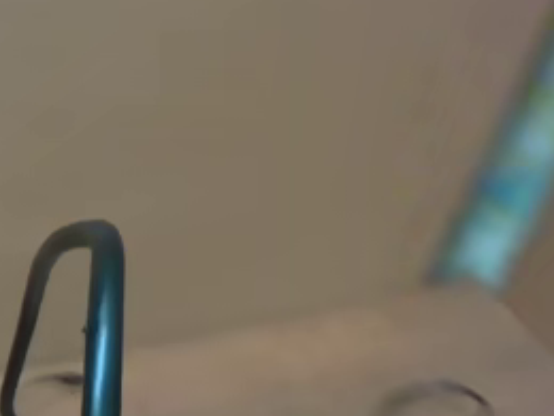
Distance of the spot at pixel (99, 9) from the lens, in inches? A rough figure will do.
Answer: Approximately 18 in
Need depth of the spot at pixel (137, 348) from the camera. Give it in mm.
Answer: Approximately 651 mm
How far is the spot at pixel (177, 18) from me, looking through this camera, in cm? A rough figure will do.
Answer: Approximately 48 cm
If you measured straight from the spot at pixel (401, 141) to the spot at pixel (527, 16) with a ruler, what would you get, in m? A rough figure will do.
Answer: Approximately 0.13 m
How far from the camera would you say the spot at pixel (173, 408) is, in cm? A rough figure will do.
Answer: Approximately 60 cm
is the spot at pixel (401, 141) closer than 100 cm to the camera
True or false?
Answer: True
